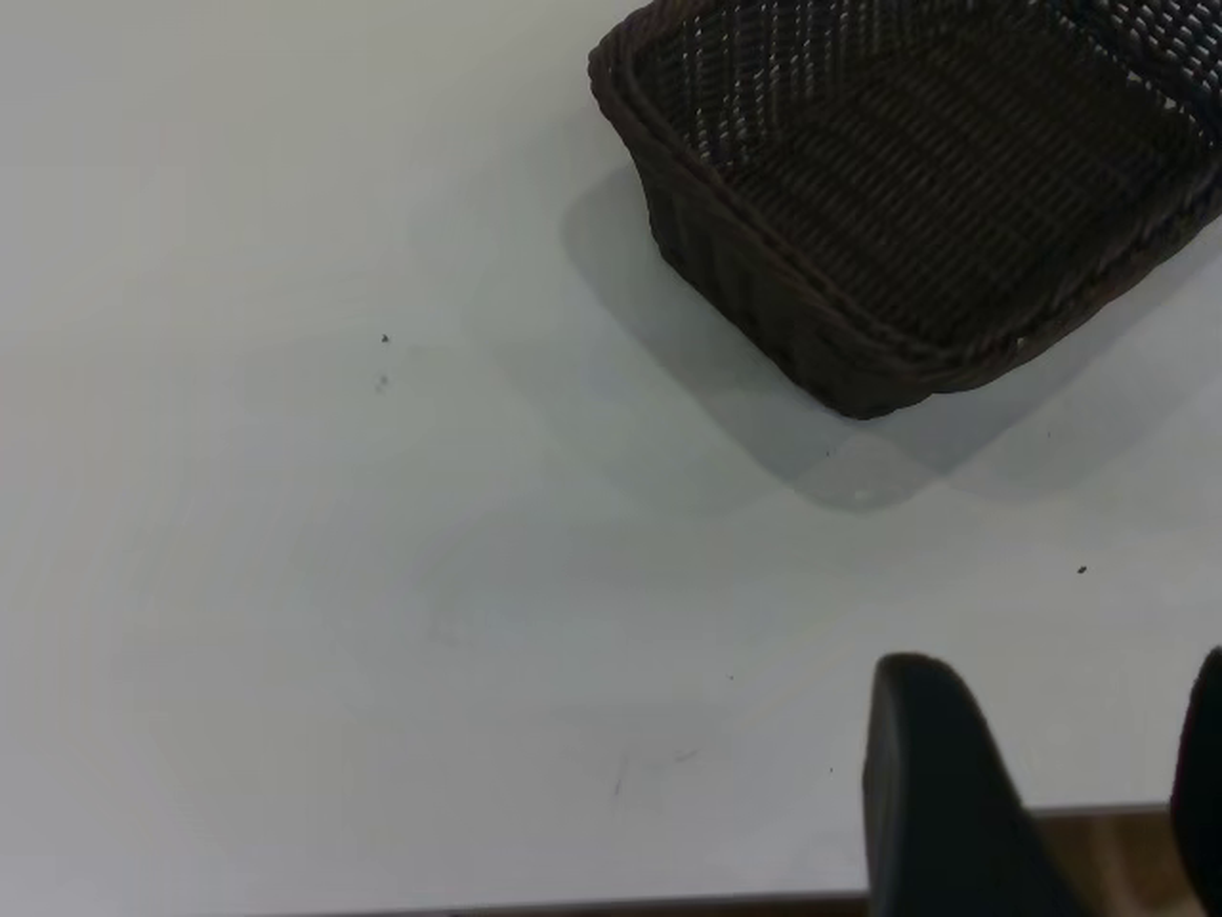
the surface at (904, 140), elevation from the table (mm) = 16
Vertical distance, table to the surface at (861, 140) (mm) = 16
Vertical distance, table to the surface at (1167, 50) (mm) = 36
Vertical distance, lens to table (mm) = 426
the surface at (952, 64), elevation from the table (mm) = 19
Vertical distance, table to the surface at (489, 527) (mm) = 0
